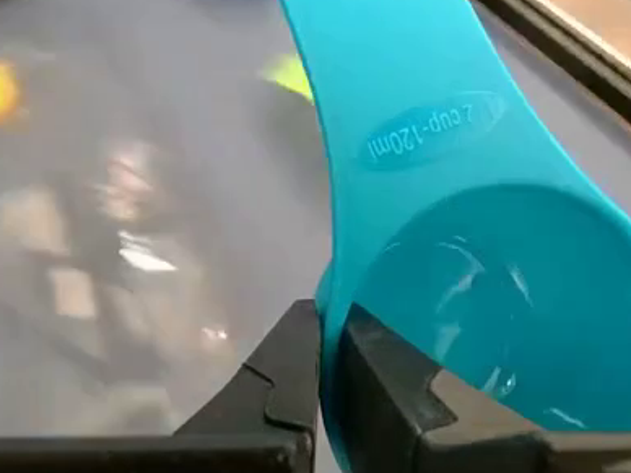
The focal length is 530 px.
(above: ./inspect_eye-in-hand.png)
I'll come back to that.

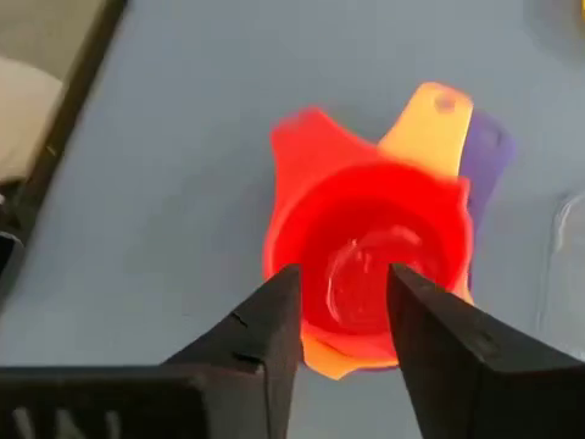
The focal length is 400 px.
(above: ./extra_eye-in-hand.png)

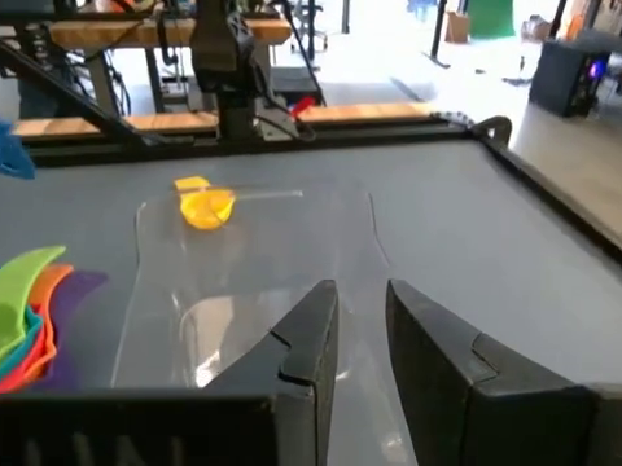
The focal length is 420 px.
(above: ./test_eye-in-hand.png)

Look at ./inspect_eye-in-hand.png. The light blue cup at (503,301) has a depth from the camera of 12.0 cm.
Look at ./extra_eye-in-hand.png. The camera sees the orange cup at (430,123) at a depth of 15.9 cm.
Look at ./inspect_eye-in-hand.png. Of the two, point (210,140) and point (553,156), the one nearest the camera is point (553,156).
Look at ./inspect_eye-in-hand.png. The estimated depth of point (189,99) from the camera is 40.4 cm.
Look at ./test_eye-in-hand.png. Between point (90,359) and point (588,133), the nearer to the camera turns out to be point (90,359).
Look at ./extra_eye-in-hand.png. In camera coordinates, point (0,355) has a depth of 19.9 cm.
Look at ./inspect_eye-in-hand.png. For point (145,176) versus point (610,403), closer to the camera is point (610,403).
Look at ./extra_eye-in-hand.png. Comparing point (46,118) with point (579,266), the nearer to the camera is point (579,266).
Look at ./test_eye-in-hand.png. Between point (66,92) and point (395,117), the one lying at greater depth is point (395,117).
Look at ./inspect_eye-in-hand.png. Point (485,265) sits 12.0 cm from the camera.
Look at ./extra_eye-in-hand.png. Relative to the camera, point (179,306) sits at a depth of 19.9 cm.
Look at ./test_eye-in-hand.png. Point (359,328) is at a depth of 33.2 cm.
